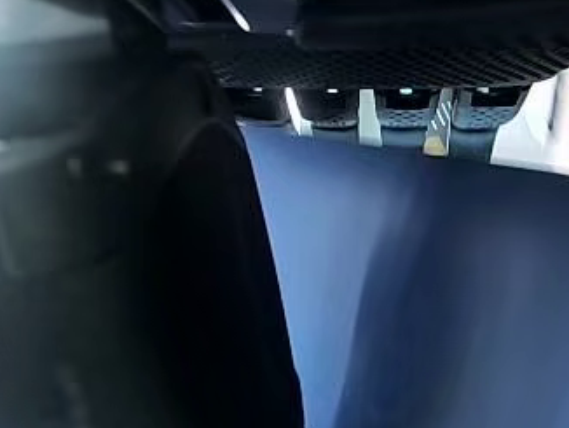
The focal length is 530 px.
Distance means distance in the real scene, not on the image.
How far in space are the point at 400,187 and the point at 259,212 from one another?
0.147 feet

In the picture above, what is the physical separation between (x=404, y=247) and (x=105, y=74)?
0.210 feet

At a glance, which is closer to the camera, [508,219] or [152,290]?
[152,290]

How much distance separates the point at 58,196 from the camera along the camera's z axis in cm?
4.7

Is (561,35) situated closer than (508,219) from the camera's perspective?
Yes

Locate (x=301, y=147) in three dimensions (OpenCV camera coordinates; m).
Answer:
(0.004, -0.014, 0.110)

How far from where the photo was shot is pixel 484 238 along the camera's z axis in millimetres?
92

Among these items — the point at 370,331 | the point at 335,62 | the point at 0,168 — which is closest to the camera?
the point at 0,168

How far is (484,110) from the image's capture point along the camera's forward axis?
0.326ft

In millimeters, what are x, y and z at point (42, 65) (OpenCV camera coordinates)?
(-21, -13, 53)

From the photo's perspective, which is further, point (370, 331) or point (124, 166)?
point (370, 331)

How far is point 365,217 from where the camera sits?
0.336 feet

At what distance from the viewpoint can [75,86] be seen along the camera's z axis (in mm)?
50

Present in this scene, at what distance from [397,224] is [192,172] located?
0.056m

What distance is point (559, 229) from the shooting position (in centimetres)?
8.7

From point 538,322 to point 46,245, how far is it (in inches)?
3.03

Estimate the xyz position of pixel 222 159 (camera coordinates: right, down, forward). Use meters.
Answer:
(-0.006, -0.005, 0.057)

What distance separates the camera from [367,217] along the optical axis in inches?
4.03

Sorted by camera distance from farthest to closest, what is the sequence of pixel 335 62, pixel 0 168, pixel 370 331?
pixel 370 331 → pixel 335 62 → pixel 0 168

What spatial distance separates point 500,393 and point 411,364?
1.7 cm

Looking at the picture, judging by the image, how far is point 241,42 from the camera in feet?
0.217

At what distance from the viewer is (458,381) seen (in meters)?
0.092

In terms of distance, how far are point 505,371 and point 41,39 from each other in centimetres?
8.3
